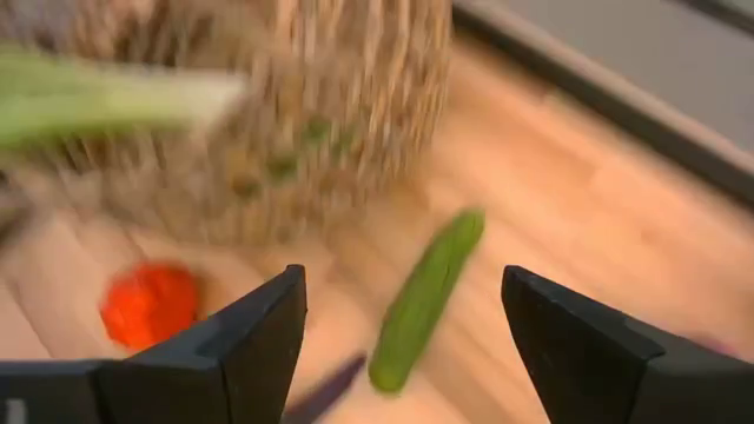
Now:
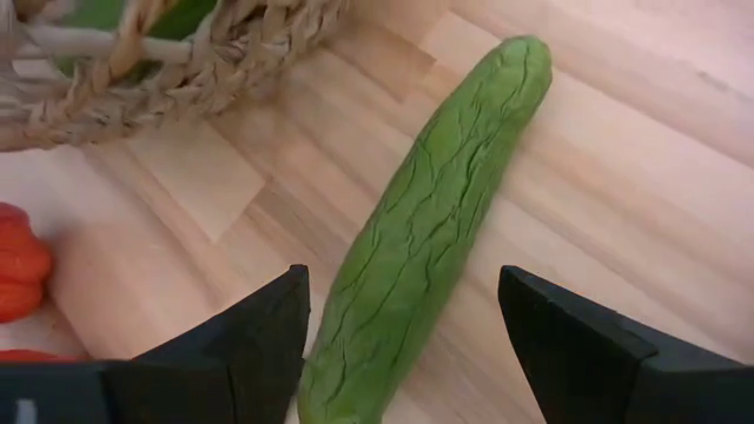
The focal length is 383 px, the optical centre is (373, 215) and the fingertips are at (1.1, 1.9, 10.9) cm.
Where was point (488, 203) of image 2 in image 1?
[453, 283]
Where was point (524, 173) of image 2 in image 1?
[471, 269]
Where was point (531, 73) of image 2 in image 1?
[476, 224]
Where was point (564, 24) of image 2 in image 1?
[495, 199]
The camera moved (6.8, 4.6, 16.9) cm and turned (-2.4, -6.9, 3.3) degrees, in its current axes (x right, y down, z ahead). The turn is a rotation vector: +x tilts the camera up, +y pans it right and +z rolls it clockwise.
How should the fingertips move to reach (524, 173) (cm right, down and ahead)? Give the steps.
In image 1: (471, 269)
Lens distortion: small
Corrected for the turn = (471, 269) rotated by (2.4, 6.9, -3.3) degrees = (524, 247)
Disparity in y = 247 - 173 = 74 px
Pixels from centre = 247 - 215 = 32 px
Depth = (focal length * move down - pixels from centre * move ahead) / disparity = (383 * 4.6 - 32 * 16.9) / 74 = (1761.8 - 540.8) / 74 = 1221 / 74 = 16.5 cm
Right of the camera = (x - centre x) * depth / focal length = (524 - 373) * 16.5 / 383 = 6.5 cm
Down from the camera = (y - centre y) * depth / focal length = (173 - 215) * 16.5 / 383 = -1.8 cm
From the fingertips = (right, down, depth) - fingertips = (6.5, -1.8, 16.5) - (1.1, 1.9, 10.9) = (5.4, -3.7, 5.6) cm
If I closed now, would that point be between the fingertips? no
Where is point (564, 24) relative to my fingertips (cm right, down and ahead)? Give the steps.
In image 1: (495, 199)
Lens distortion: small
Corrected for the turn = (495, 199) rotated by (2.4, 6.9, -3.3) degrees = (547, 173)
Disparity in y = 173 - 24 = 149 px
Pixels from centre = 173 - 215 = -42 px
Depth = (focal length * move down - pixels from centre * move ahead) / disparity = (383 * 4.6 - (-42) * 16.9) / 149 = (1761.8 - (-709.8)) / 149 = 2471.6 / 149 = 16.6 cm
Right of the camera: about 8.4 cm
Down from the camera: about -8.4 cm
From the fingertips = (right, down, depth) - fingertips = (8.4, -8.4, 16.6) - (1.1, 1.9, 10.9) = (7.3, -10.3, 5.7) cm
If I closed now, would that point be between the fingertips? no
